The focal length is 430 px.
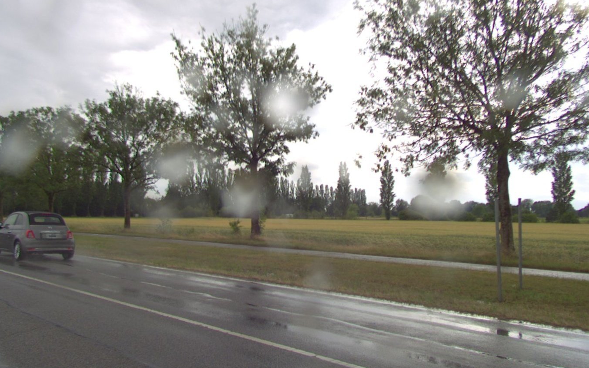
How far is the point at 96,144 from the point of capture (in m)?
29.2

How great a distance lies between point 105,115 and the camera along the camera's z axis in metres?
30.3

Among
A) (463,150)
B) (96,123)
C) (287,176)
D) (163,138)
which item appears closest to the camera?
(463,150)

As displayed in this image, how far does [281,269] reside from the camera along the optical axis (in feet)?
41.6

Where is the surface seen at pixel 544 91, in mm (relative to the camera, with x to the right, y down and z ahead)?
(8249, -2957, 14765)

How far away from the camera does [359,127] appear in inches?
660

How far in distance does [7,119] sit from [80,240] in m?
47.6

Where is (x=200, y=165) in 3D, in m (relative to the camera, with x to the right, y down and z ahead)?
(-5.08, -0.95, 23.15)

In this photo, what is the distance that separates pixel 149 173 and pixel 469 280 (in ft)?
85.7

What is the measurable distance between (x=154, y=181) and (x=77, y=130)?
879cm

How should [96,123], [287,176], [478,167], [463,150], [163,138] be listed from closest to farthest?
[463,150] → [478,167] → [287,176] → [96,123] → [163,138]

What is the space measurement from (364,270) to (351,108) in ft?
19.7

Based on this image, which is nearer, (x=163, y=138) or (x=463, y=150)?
(x=463, y=150)

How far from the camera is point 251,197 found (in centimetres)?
2466

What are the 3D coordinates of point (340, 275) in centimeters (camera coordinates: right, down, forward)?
(120, 234, 1133)

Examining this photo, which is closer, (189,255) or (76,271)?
(76,271)

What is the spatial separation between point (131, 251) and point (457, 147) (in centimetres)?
1405

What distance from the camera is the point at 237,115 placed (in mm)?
24667

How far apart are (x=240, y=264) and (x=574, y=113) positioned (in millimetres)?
11581

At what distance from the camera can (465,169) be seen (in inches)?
731

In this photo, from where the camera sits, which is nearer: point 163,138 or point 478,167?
point 478,167

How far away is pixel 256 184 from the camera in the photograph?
2436 cm

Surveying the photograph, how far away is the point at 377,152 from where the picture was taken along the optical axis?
17.7 metres
